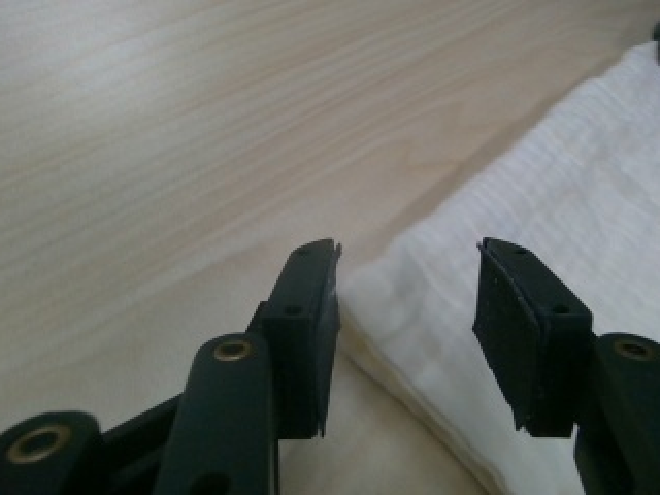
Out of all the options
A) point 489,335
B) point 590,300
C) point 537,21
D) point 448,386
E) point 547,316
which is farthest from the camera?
point 537,21

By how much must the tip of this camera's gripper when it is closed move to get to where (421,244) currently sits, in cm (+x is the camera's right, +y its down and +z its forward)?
(1.4, -0.9, 4.4)

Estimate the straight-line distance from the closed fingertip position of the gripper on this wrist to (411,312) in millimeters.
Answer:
34

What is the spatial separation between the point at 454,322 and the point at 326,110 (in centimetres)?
10.4

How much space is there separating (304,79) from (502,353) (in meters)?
0.152

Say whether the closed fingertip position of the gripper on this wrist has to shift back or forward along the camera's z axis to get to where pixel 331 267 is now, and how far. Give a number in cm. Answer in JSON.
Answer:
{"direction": "back", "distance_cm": 1.9}

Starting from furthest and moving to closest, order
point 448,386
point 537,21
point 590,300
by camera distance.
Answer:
point 537,21
point 590,300
point 448,386

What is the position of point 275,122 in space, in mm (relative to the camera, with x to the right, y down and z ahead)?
(-21, -50, 181)

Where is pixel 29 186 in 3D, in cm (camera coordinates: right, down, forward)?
(-9.6, -2.0, 15.1)

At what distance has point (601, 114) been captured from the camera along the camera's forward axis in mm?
215

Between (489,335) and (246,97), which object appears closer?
(489,335)

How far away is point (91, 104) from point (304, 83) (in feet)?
0.270

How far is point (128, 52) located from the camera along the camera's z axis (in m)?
0.189

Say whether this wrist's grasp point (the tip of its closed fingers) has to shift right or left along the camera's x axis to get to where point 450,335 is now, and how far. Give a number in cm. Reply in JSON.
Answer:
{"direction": "right", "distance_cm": 1.9}

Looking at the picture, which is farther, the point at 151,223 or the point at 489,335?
the point at 151,223

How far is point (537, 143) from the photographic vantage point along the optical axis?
0.646ft

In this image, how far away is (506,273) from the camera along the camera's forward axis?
0.276 feet

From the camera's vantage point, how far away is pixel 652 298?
0.161 m

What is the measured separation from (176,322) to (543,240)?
135mm

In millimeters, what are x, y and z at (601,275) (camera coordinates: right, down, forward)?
(104, 11, 164)

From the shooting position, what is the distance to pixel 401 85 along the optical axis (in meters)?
0.204

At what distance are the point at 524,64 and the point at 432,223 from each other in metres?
0.128

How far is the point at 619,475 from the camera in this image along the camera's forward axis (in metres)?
0.058

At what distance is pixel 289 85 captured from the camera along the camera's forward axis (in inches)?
7.60

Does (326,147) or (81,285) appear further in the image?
(326,147)

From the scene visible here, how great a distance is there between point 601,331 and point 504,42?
0.545ft

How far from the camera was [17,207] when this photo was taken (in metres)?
0.147
